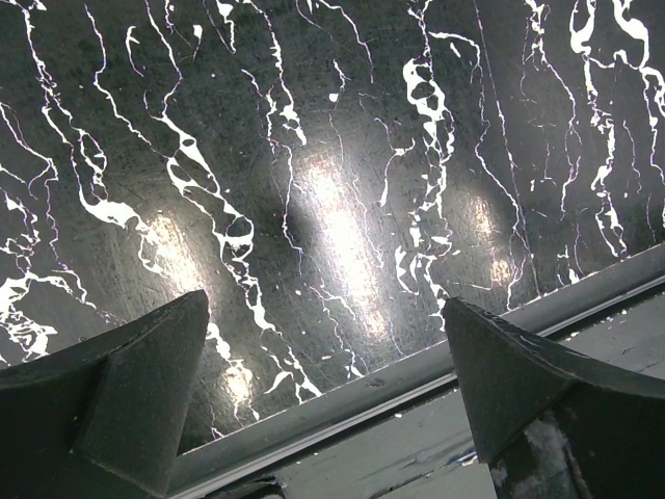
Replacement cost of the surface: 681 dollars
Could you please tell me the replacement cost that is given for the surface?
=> The replacement cost given is 681 dollars.
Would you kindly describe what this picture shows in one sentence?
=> The picture shows a shiny black surface with white marble-like veins and reflected light, with two dark gripper fingers at the bottom and a grey edge running along the surface.
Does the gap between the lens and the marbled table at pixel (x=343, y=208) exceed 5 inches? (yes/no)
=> Yes.
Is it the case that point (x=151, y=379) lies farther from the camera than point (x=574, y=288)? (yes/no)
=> No.
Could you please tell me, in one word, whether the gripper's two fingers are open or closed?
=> Open
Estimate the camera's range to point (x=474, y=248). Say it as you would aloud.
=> Twelve inches.
